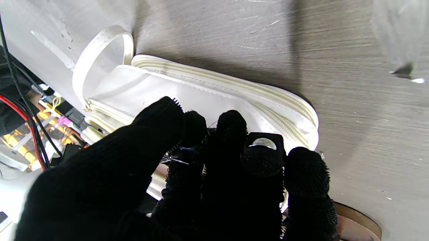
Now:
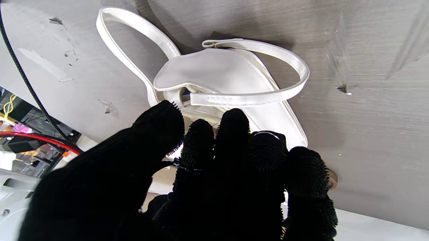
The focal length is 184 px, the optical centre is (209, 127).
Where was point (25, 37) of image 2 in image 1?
[30, 17]
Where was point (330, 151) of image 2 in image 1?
[371, 191]
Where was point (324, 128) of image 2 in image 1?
[363, 151]
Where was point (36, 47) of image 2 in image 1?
[41, 28]
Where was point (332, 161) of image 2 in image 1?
[374, 207]
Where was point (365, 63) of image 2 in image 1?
out of view
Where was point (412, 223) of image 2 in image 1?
out of view
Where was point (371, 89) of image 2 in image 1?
out of view
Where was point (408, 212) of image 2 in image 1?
out of view
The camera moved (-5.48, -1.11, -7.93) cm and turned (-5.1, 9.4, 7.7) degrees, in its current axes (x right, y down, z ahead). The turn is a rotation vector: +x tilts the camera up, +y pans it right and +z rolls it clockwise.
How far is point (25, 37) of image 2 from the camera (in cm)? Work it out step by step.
Match in image 1: (30, 17)
Lens distortion: too large to triangulate
Depth ≈ 31.8 cm
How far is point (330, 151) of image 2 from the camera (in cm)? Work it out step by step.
Match in image 1: (371, 191)
Lens distortion: small
Corrected for the turn = (371, 191) rotated by (5.1, -9.4, -7.7) degrees = (326, 150)
Parallax in x = 326 - 330 = -4 px, too small to triangulate
Depth ≈ 29.7 cm
